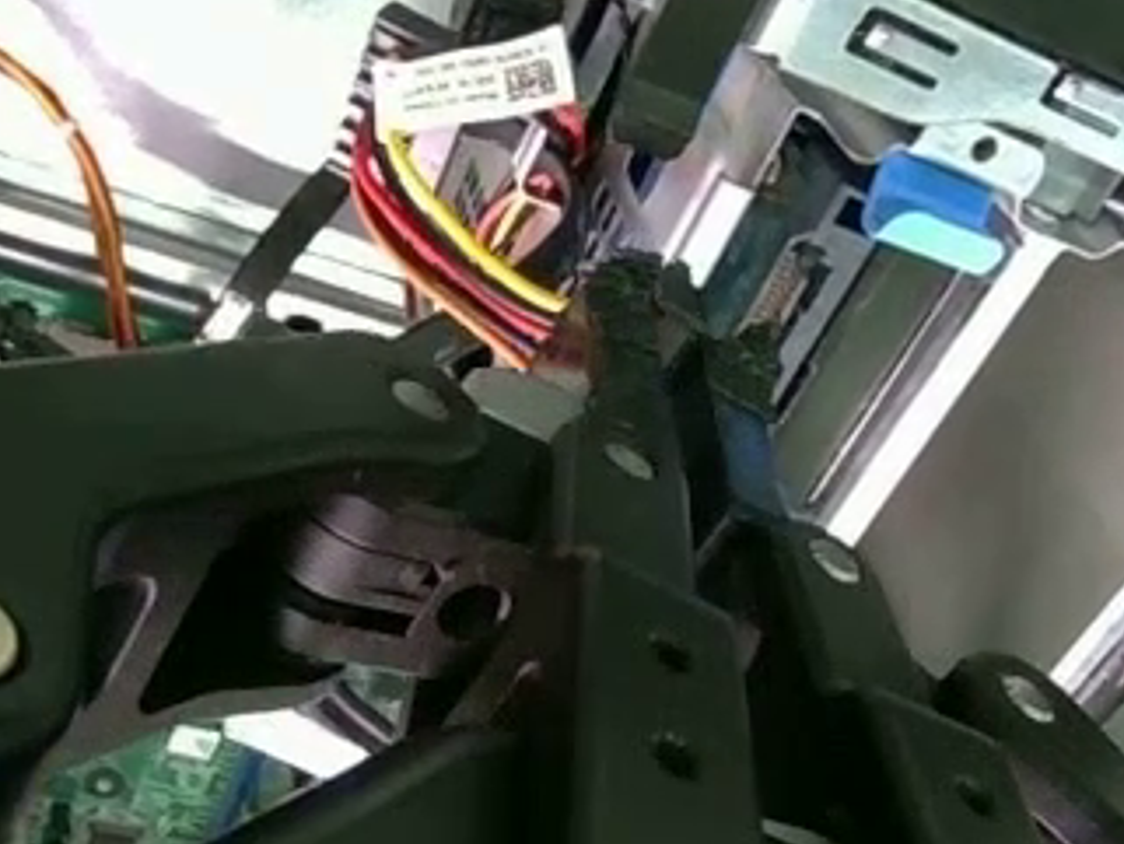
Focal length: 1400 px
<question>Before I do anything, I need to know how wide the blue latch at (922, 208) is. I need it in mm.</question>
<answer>16</answer>
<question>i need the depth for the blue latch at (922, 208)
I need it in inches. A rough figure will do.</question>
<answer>6</answer>
